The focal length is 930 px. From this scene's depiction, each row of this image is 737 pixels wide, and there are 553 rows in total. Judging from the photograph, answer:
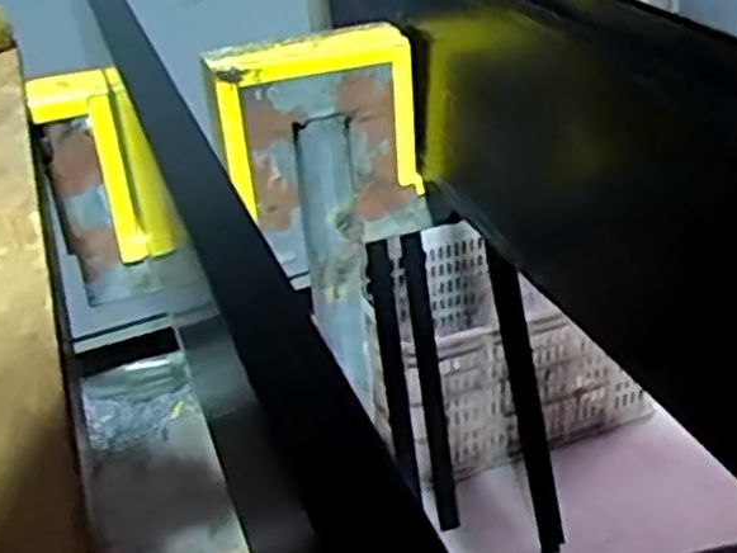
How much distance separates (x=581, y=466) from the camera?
1569 mm

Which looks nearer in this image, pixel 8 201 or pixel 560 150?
pixel 8 201

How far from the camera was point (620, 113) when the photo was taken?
1.999 feet

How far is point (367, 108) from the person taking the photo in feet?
1.932

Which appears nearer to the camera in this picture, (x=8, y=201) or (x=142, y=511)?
(x=8, y=201)

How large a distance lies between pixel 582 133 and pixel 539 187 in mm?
47

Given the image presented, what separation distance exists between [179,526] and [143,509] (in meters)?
0.067

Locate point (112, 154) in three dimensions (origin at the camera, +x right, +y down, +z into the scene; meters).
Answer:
(-0.151, -0.072, 0.554)

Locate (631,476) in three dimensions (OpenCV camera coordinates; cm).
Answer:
(43.6, 33.1, 153.7)

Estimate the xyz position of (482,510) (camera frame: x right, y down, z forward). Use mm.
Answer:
(186, 382, 1519)

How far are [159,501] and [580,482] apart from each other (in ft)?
2.256

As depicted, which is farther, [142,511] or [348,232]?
[142,511]

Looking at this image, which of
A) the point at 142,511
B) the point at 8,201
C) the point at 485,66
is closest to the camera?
the point at 8,201

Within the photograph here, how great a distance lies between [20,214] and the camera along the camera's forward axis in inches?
14.62

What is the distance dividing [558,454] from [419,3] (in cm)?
113.5

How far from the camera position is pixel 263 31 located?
160.8 centimetres

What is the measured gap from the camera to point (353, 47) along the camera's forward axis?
0.576 m

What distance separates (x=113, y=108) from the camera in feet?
1.773

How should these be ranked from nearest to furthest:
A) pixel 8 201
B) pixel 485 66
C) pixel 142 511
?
pixel 8 201 < pixel 485 66 < pixel 142 511

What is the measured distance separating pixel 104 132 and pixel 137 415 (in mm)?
1335

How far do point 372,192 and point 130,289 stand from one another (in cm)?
17.0

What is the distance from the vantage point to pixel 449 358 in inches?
56.75

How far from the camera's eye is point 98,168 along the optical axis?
555mm
